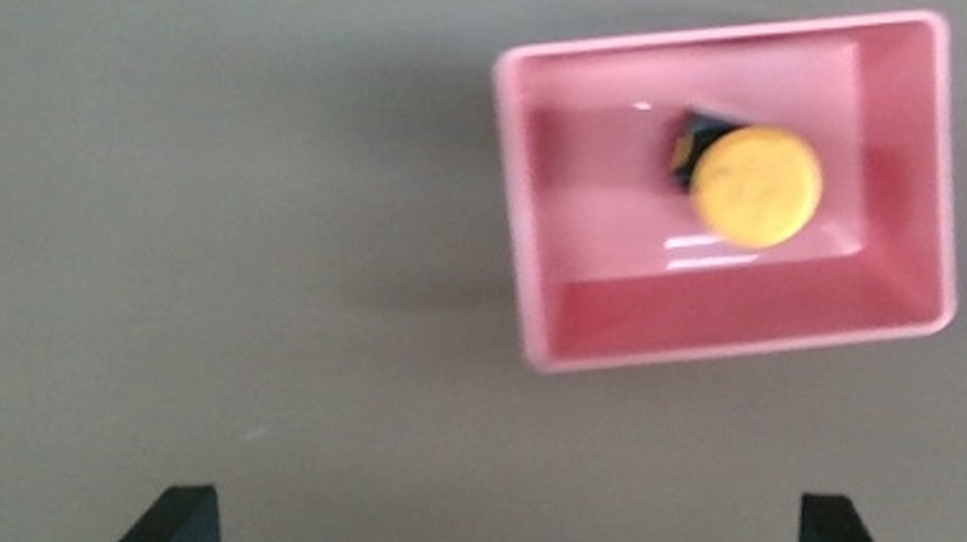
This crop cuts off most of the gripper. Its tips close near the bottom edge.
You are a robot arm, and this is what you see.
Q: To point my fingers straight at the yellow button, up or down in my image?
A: Up.
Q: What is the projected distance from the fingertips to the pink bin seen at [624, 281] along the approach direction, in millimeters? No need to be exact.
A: It's 229 millimeters.
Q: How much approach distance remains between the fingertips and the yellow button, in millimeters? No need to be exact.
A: That'd be 151 millimeters.
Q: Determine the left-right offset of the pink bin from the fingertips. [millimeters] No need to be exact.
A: Close to 29 millimeters to the right.
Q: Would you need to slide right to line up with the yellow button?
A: yes
